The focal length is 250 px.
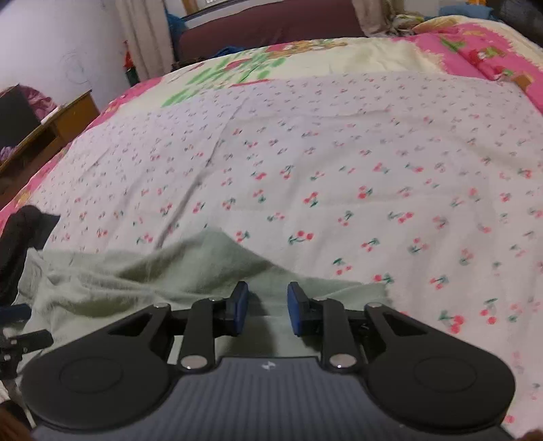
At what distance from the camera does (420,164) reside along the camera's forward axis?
8.31 inches

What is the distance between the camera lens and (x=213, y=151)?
12.36 inches

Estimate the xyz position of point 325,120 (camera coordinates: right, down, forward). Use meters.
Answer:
(0.076, -0.142, 0.310)

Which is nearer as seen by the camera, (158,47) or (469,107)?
(469,107)

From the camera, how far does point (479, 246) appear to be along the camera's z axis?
13.8cm

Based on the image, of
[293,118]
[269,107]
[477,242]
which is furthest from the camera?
[269,107]

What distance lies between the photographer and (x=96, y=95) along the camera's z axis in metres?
1.644

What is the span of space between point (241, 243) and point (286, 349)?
99 millimetres

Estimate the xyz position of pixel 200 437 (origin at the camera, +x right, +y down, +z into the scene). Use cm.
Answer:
(-1.2, 3.8, 3.3)

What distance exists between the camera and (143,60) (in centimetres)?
176.7

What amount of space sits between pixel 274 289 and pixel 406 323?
8.4 centimetres

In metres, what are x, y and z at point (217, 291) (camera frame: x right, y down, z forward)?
(-0.031, 0.039, 0.146)

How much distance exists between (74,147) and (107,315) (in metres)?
0.640

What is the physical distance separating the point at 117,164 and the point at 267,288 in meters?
0.390

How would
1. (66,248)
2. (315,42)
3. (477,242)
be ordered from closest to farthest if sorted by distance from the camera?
(477,242) < (66,248) < (315,42)

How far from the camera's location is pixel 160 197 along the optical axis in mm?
271

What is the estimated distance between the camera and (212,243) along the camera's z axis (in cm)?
16.7

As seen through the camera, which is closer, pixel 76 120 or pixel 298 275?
pixel 298 275

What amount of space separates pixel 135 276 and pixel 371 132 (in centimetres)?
28.6

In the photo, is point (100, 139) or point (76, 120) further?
point (76, 120)

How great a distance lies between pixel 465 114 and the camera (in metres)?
0.262

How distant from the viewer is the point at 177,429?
0.111 ft

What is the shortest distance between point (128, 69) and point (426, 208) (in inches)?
108.51
